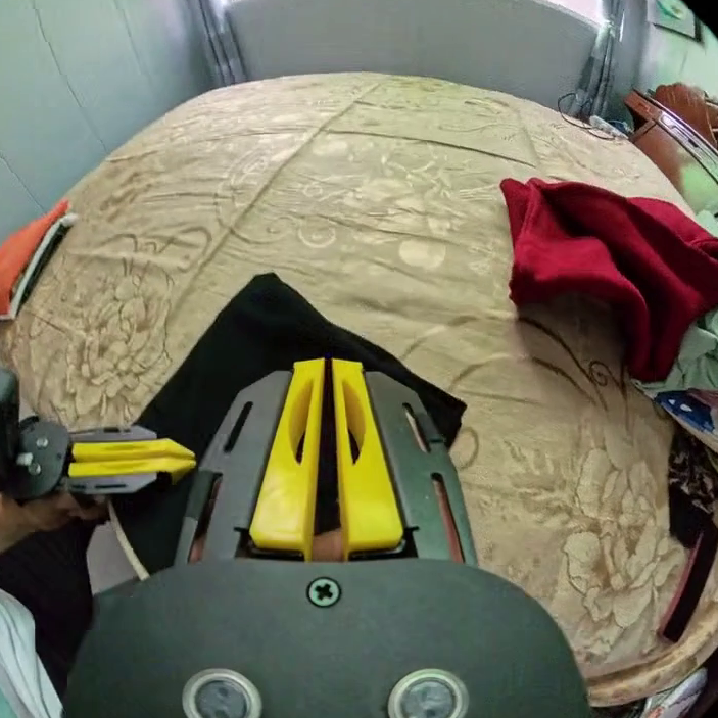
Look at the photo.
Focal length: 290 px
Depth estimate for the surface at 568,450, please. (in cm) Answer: around 34.8 centimeters
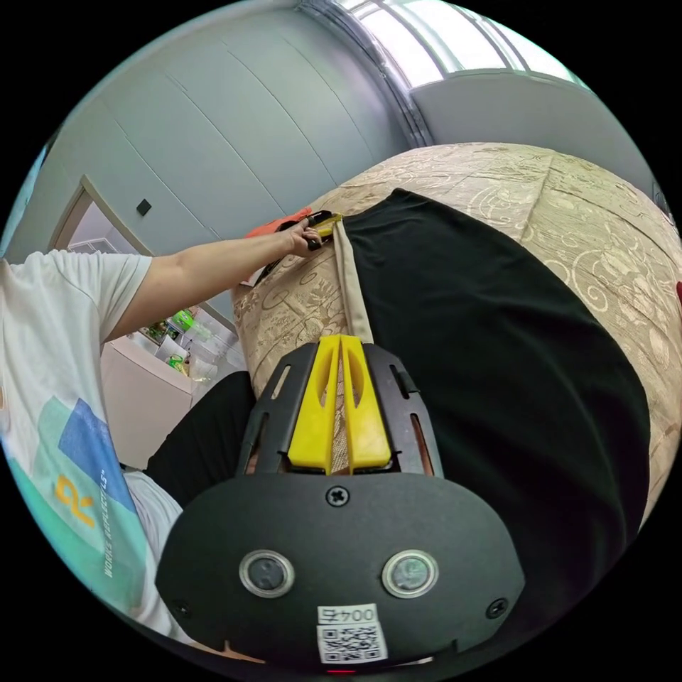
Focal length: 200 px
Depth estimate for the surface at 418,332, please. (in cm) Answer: around 29.4 centimeters
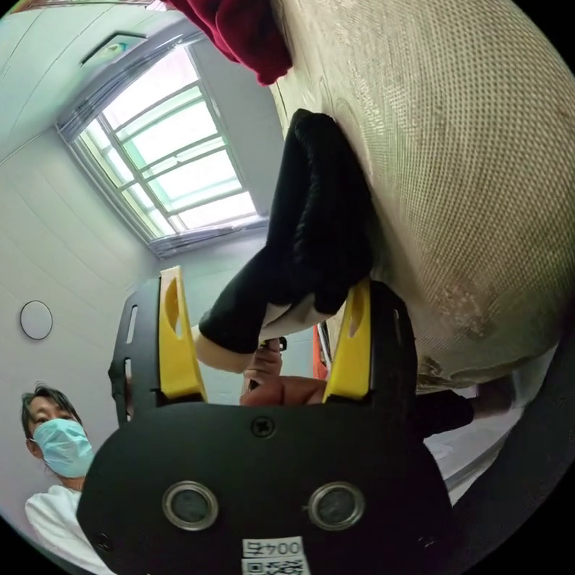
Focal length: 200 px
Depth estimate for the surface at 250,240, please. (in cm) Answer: around 392.0 centimeters
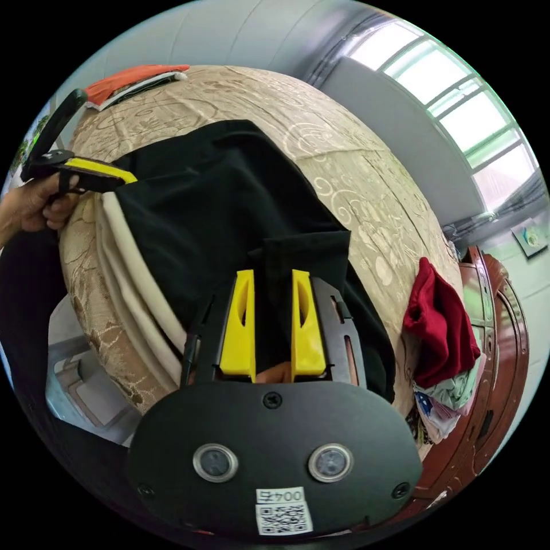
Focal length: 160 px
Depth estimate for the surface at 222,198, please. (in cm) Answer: around 24.3 centimeters
